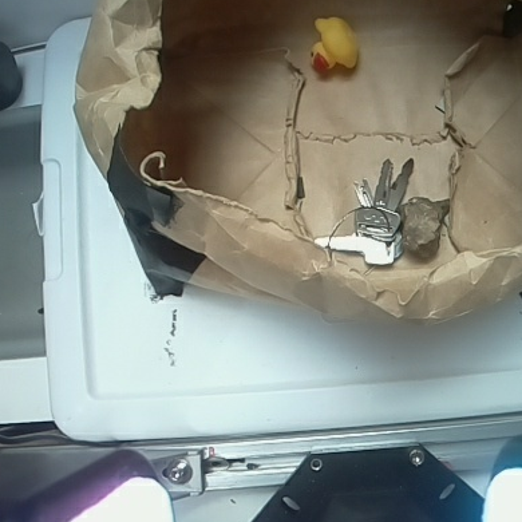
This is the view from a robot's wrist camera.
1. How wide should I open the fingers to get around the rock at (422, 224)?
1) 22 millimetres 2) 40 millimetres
1
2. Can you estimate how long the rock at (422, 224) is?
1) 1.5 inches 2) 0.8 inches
1
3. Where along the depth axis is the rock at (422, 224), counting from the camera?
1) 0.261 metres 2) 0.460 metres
1
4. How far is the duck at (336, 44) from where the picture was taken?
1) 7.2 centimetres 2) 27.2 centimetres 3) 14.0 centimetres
2
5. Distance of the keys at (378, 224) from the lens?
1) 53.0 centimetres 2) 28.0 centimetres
2
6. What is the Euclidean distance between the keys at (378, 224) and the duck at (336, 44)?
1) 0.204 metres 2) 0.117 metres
2
